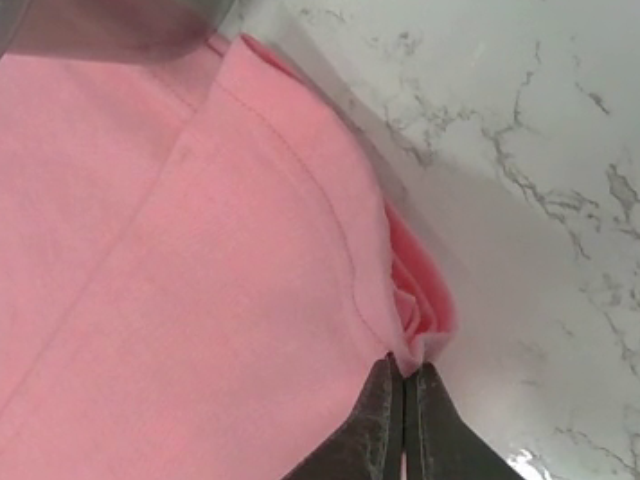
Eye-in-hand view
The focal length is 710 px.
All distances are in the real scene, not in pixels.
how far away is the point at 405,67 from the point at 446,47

Roughly 1.2 cm

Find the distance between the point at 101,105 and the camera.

Roughly 25.2 cm

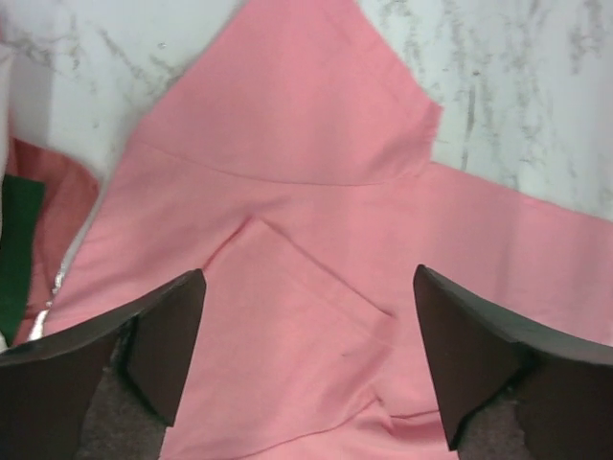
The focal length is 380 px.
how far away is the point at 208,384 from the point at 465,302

Roughly 20.9 cm

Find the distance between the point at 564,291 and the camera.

Roughly 43.2 cm

